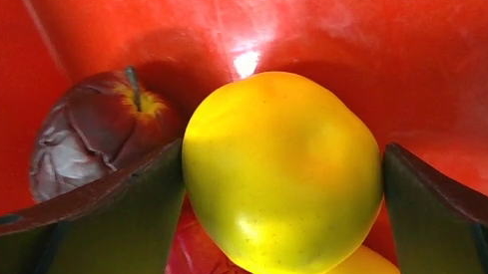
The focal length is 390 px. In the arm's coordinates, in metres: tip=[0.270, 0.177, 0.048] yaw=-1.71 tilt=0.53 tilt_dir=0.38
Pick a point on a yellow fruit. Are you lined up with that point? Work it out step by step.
Yellow fruit: pixel (281, 163)
Where the gripper would land: (283, 151)
Offset right in the image ≈ 0.008 m
Offset up in the image ≈ 0.012 m (as if seen from straight overhead; perspective puts the point's pixel below the landing spot)
Image right, in the arm's axes = (cos(yaw), sin(yaw)) = (cos(-1.71), sin(-1.71)) = (-0.139, -0.990)
Image up, in the arm's axes = (-sin(yaw), cos(yaw)) = (0.990, -0.139)
Move = offset right × image right + offset up × image up = 0.008 × (-0.139, -0.990) + 0.012 × (0.990, -0.139) = (0.011, -0.010) m
Goal = tip + move = (0.270, 0.177) + (0.011, -0.010) = (0.281, 0.167) m
Length of the move = √(0.011² + (-0.010)²) = 0.015 m
Lined up (within 0.02 m)? 0.015 < 0.02, so yes
